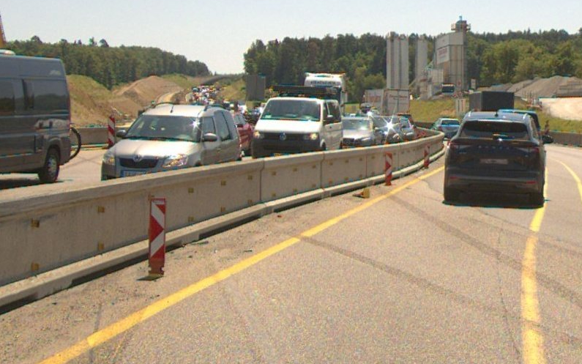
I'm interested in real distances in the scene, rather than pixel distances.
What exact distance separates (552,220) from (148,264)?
7841mm

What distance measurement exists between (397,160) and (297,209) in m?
10.6

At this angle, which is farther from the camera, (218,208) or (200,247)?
(218,208)

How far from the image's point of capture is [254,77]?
78.1 meters

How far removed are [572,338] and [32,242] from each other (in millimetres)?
4327

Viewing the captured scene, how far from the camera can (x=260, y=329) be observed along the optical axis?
8.39m

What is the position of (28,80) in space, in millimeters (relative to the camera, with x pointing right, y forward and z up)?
(-5049, 23572, 1878)

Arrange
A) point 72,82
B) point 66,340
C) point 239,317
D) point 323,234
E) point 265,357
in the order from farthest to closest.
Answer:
point 72,82 > point 323,234 > point 239,317 > point 66,340 > point 265,357

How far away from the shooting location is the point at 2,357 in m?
7.45

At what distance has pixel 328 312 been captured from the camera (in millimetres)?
9173

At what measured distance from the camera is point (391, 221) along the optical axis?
1675cm

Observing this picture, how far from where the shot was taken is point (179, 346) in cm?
781

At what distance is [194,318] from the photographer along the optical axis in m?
8.92

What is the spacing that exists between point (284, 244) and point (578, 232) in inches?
172

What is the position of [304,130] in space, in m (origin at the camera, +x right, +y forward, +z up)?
(0.38, 31.29, 1.31)

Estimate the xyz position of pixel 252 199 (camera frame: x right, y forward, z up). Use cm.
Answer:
(-53, 1708, -24)

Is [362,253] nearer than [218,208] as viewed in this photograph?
Yes

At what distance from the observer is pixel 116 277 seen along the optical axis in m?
11.0

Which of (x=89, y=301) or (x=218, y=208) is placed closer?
(x=89, y=301)

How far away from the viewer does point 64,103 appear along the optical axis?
81.7 feet

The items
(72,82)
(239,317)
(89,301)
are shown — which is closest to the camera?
(239,317)

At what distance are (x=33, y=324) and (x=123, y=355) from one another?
1208 millimetres

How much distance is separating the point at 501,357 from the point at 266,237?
725cm
